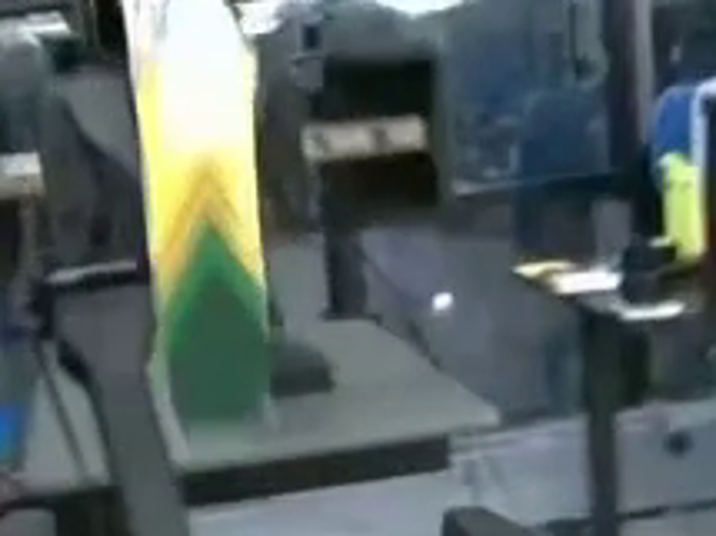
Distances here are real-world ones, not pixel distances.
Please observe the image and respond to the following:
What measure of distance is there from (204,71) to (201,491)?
806 millimetres

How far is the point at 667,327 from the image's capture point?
92.65 inches

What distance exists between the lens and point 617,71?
3.85m

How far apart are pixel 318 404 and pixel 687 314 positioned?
1409 mm

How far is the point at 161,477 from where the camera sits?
672mm

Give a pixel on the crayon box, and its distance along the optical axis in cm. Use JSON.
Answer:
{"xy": [198, 168], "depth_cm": 24.6}

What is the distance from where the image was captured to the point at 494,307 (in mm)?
3885

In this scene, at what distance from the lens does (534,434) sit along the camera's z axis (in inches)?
152.19

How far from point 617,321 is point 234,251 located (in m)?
2.20

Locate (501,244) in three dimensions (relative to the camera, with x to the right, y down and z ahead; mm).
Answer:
(466, -71, 3864)

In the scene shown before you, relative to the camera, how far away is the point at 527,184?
12.674 ft

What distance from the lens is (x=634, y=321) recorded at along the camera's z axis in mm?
2350

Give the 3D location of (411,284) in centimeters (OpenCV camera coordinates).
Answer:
(16.6, 6.4, 383.9)

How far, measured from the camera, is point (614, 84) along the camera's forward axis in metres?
3.86
